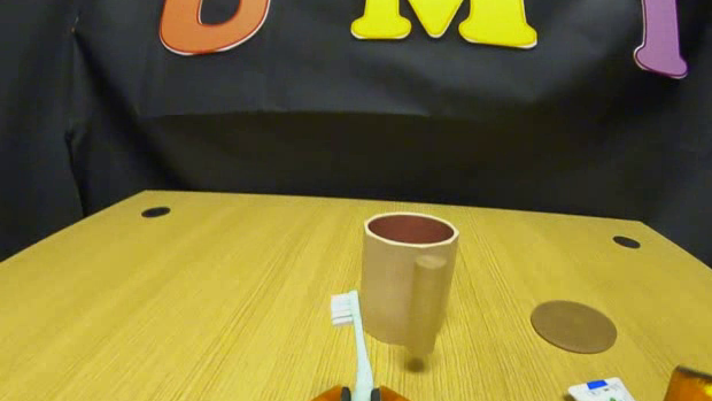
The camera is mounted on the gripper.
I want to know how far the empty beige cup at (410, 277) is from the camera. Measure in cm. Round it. 24 cm.
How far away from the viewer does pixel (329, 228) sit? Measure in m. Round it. 0.52 m.
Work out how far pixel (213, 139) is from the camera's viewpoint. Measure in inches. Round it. 27 in.
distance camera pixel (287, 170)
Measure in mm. 686 mm.
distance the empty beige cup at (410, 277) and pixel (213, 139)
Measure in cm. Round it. 58 cm.
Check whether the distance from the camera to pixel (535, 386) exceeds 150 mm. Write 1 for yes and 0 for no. 1
